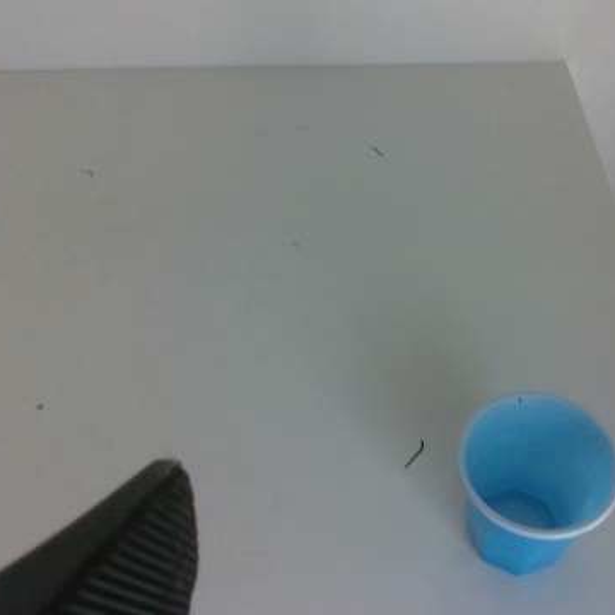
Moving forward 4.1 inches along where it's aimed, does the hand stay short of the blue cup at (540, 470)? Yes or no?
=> yes
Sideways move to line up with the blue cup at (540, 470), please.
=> right 2.7 inches
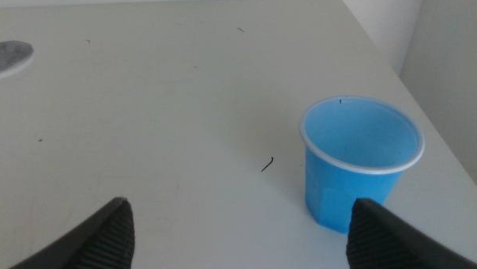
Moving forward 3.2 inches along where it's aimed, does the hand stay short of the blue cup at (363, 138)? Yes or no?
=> yes
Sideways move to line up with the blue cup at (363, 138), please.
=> right 3.6 inches
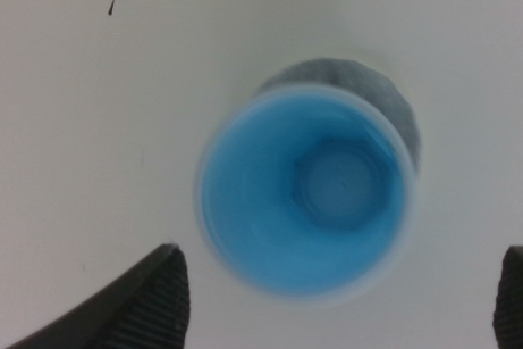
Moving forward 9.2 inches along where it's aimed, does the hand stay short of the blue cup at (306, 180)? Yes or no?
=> no
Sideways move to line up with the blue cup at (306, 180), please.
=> left 0.4 inches
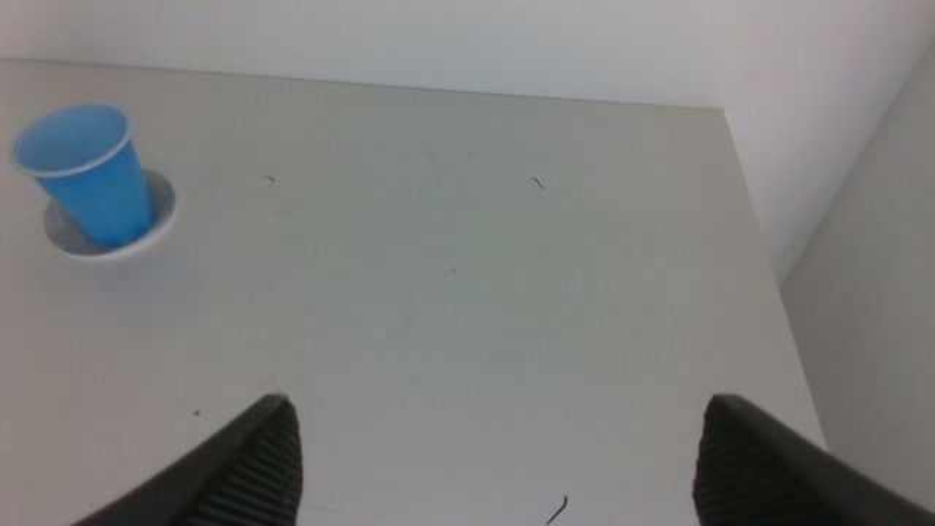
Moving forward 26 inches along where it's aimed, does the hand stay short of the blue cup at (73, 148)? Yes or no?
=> no
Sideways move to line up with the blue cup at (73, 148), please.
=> left 10.1 inches
